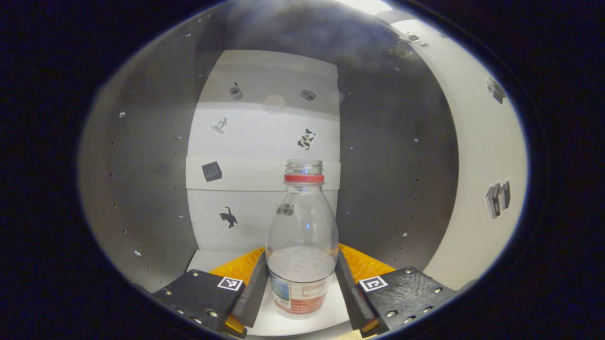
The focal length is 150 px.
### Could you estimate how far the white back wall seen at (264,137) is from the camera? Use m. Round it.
0.32 m

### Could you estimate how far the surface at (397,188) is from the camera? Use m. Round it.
0.21 m

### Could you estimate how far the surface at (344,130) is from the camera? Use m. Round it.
0.36 m

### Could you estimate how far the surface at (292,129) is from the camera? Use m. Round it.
0.34 m

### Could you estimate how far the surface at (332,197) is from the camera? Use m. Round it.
0.38 m

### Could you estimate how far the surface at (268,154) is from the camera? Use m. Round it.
0.32 m

